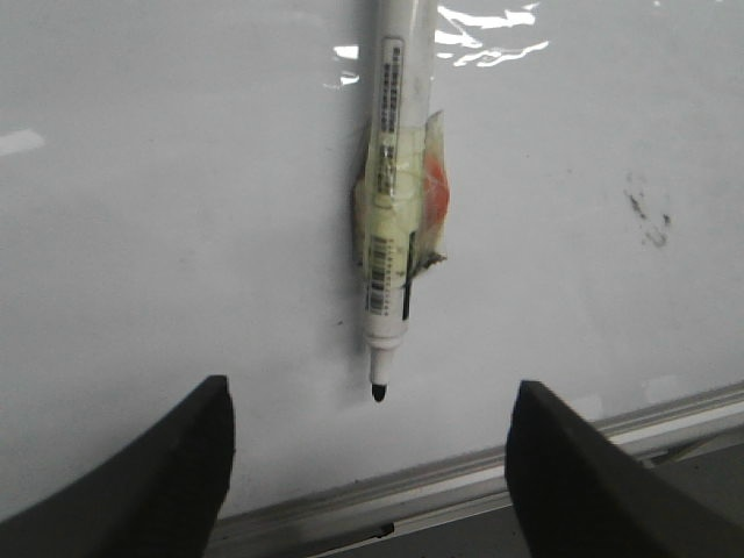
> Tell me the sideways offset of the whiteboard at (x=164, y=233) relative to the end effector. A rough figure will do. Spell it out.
left six centimetres
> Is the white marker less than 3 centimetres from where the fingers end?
no
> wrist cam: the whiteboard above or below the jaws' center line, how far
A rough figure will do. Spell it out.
up two centimetres
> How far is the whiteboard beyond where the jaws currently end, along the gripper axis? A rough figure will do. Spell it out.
seven centimetres
